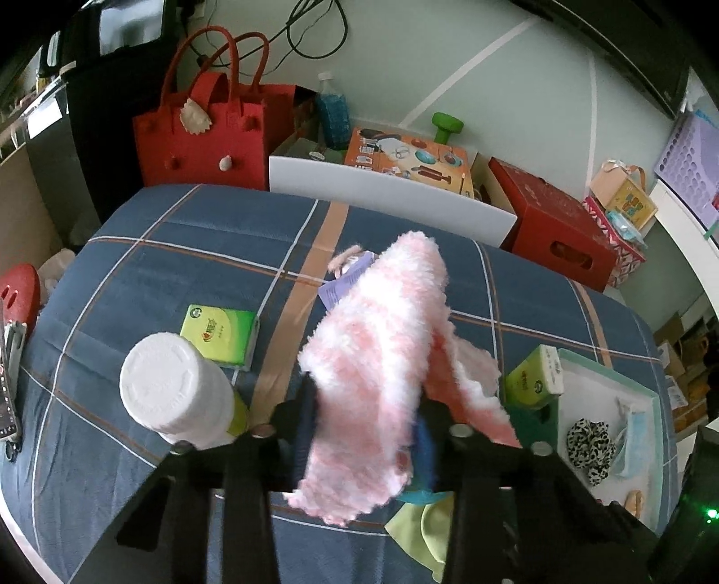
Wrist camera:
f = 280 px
Input: is the white-lidded bottle at pixel (166, 382) more distant from the lens than the green tissue pack at pixel (220, 333)
Output: no
Input: For the fluffy pink-and-white cloth at pixel (382, 342) and the point at (520, 196), which is farther from the camera?
Output: the point at (520, 196)
Input: distance from camera to the point at (527, 500)?
Output: 51 millimetres
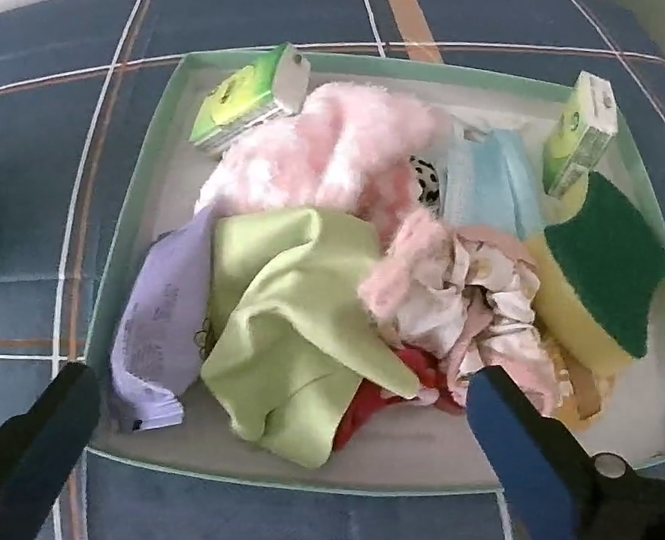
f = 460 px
Input: is the lilac cloth at pixel (159, 321) more distant from the lens than the blue mask at pixel (490, 186)
Output: no
Input: distance from camera to the green-and-yellow sponge at pixel (603, 276)?
Output: 181 millimetres
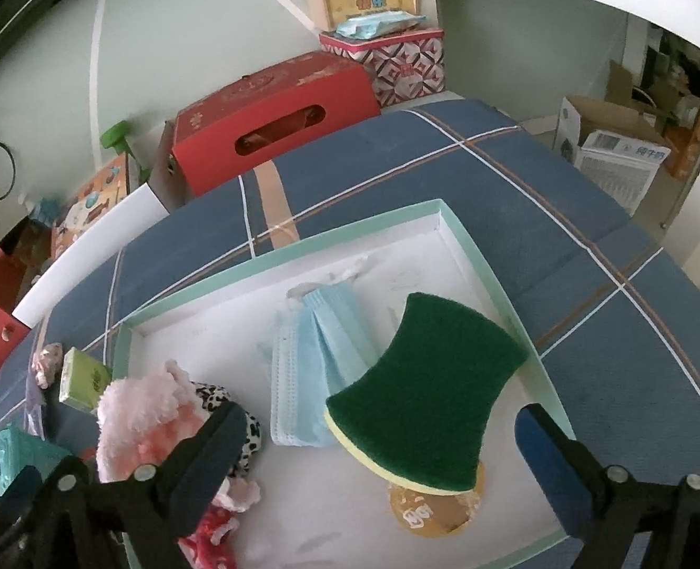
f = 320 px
Input: is the tray at pixel (457, 233) more distant from the lens than the point at (465, 114)
Output: no
Input: distance from camera to the point at (585, 271)?
Output: 193 millimetres
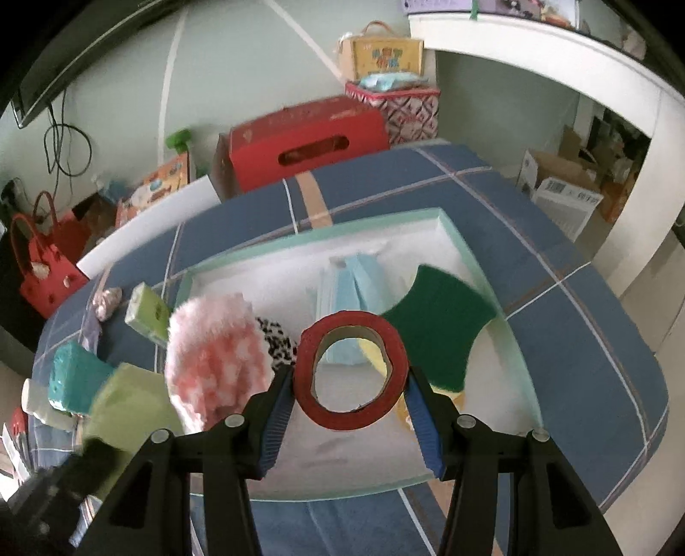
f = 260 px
Input: is the brown cardboard core at pixel (351, 369) more distant from the lens than the point at (311, 244)
Output: no
Input: distance from camera to the light blue face mask at pixel (355, 287)?
Output: 210 millimetres
